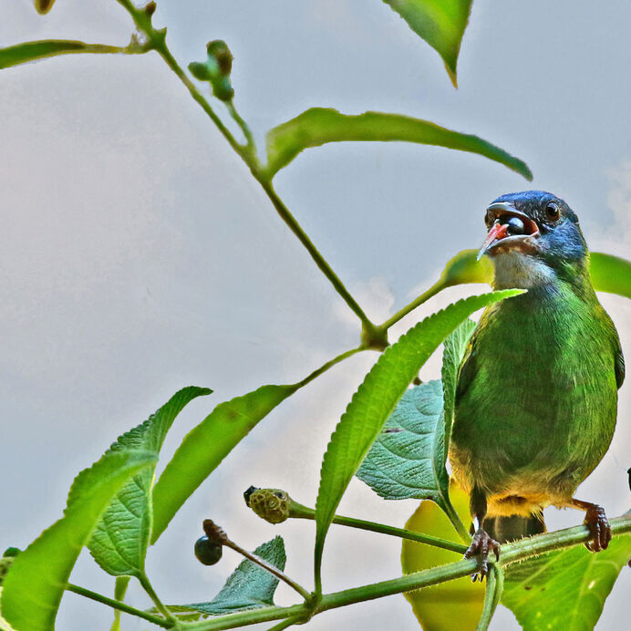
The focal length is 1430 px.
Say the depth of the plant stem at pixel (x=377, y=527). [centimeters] 40.6 centimeters
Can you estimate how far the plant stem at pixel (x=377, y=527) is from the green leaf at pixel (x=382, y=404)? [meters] 0.039 meters
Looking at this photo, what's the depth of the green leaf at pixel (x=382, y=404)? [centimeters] 39.0 centimeters
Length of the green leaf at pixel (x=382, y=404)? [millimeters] 91 millimeters
